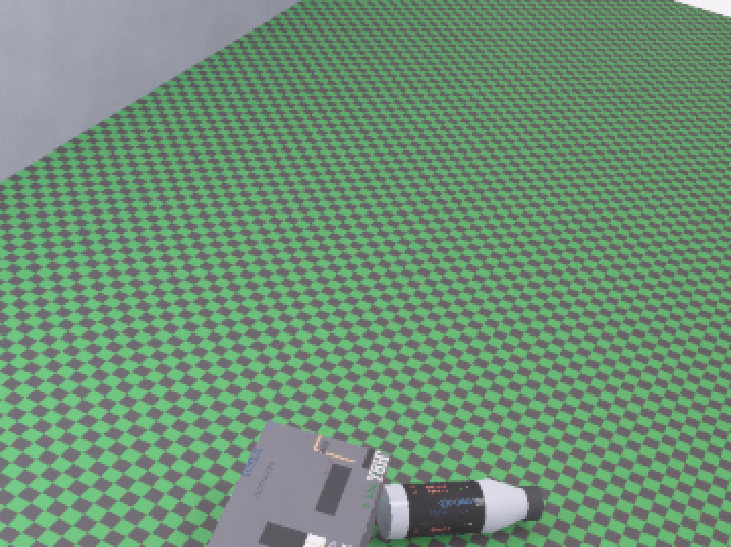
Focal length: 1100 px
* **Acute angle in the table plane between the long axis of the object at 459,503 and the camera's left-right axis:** 13°
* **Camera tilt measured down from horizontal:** 34°
